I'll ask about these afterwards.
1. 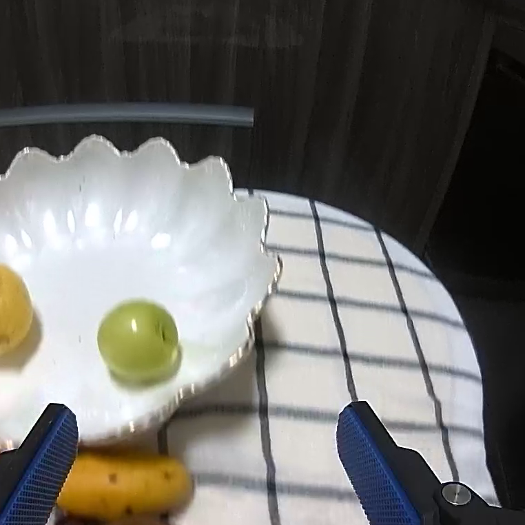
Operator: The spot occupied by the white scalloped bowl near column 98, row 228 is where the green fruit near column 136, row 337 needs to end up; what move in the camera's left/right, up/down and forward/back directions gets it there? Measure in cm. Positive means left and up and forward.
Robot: +5.7, +8.3, +13.0
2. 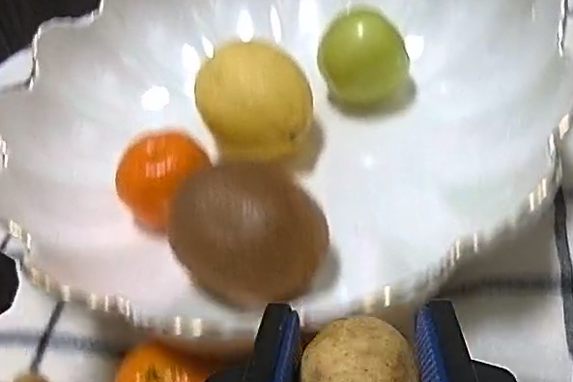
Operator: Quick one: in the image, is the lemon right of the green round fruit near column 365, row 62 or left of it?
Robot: left
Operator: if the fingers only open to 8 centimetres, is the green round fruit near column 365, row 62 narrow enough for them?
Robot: yep
